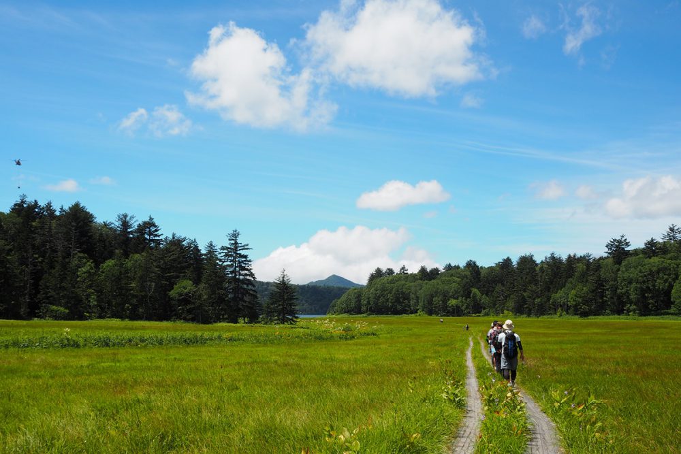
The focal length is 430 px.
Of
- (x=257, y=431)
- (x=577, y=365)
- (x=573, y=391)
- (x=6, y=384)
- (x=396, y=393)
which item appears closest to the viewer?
(x=257, y=431)

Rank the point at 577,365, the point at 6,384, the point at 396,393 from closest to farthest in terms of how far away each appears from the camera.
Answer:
the point at 396,393
the point at 6,384
the point at 577,365

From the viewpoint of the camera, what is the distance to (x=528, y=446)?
7.73 m

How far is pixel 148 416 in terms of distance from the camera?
9.72 meters

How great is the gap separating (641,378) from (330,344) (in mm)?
24478

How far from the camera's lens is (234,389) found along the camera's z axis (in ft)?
46.2

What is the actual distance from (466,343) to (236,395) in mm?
27861

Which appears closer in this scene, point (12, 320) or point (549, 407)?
point (549, 407)

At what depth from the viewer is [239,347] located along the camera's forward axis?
1315 inches

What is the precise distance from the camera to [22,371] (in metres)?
18.0

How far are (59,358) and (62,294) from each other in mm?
66855

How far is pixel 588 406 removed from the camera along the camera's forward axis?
9.76 meters

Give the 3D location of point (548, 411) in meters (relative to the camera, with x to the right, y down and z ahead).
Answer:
(5.04, 4.47, 10.45)

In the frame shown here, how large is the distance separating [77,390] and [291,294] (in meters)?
66.5

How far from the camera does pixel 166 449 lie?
7.98 meters

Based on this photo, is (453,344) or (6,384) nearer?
(6,384)

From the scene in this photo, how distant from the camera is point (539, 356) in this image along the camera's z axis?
26422 millimetres

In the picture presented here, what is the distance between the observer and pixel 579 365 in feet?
70.8

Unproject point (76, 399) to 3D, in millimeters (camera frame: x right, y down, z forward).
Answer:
(-7442, 4859, 12156)

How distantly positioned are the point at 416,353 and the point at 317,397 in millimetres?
17314

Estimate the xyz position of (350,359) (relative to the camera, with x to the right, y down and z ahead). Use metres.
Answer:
(0.56, 7.58, 24.59)

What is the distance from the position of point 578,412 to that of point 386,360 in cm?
1556

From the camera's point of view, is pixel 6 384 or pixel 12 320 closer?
pixel 6 384
